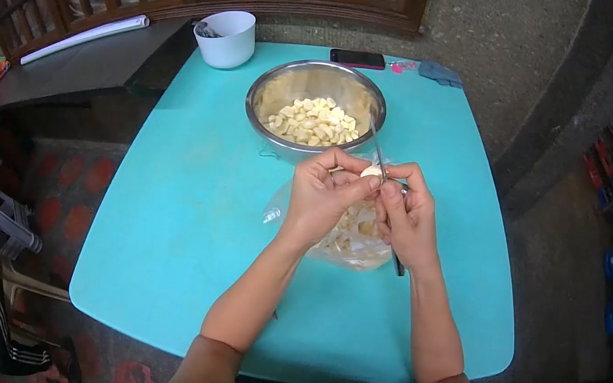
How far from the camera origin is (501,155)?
1.047 m

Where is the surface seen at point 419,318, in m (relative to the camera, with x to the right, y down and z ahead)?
(0.139, 0.158, 0.292)

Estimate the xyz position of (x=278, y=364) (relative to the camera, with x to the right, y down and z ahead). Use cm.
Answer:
(-4.2, 26.9, 36.2)

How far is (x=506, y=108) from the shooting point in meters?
0.854

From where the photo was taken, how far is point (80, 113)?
1130mm

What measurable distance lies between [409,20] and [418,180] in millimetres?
624

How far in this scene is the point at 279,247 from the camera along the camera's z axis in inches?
11.20

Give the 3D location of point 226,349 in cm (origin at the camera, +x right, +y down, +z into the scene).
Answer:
(-9.6, 19.4, 28.5)

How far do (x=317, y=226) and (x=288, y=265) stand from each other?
0.189 ft

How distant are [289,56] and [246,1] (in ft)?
0.755

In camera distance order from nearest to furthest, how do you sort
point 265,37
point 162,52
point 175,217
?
point 175,217 → point 162,52 → point 265,37

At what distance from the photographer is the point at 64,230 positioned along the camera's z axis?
113.9 cm

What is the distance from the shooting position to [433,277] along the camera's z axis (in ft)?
0.909

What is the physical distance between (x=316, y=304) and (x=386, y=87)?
620 millimetres

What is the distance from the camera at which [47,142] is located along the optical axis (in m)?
1.443

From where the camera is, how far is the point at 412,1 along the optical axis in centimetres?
59.1

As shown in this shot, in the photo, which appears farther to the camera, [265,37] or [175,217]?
[265,37]

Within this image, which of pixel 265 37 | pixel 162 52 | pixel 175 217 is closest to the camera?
pixel 175 217

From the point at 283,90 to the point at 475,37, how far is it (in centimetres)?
69.8

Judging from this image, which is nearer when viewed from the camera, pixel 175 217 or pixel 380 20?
pixel 175 217

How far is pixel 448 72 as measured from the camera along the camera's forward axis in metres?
0.720

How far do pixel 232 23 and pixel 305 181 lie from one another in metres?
0.627

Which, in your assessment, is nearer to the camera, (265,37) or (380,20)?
(380,20)
